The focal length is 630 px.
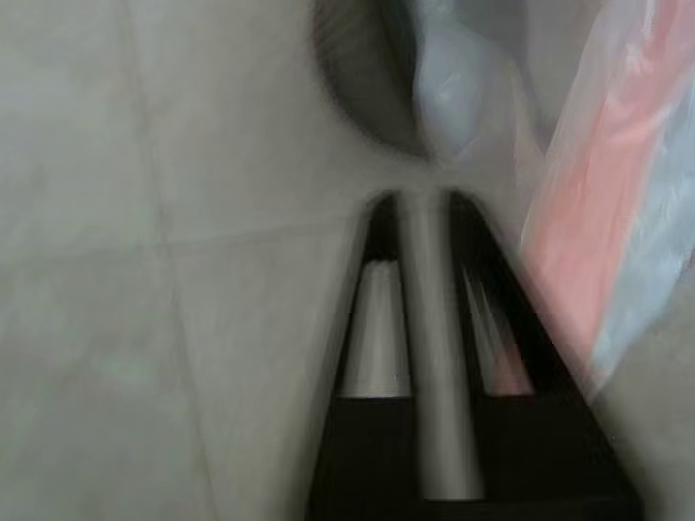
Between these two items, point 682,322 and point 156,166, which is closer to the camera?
point 156,166

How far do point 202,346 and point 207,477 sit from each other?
10.7cm

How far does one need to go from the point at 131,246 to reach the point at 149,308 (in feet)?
0.157

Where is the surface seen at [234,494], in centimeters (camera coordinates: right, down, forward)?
(-9.1, 18.7, 51.3)

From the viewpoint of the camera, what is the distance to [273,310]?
0.494m

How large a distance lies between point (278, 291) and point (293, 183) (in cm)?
8.5

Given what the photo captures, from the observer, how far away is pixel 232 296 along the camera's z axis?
0.485 meters

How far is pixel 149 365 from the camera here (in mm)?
480

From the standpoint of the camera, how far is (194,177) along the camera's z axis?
46.3 cm

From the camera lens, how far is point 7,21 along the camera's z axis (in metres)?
0.416

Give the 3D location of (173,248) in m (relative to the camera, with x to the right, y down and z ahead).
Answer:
(-0.129, -0.009, 0.468)

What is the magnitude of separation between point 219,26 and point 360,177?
0.151 metres

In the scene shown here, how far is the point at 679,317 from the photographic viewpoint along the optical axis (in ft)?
1.948

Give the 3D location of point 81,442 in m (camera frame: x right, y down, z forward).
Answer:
(-0.199, 0.135, 0.479)

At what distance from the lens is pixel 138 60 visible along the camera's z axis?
0.439 metres

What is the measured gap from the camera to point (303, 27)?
1.510ft

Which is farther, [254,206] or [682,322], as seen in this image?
[682,322]

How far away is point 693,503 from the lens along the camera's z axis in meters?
0.624

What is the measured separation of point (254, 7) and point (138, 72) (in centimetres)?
9.5

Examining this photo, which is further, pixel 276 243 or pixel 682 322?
pixel 682 322

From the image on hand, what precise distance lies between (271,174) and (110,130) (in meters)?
0.116
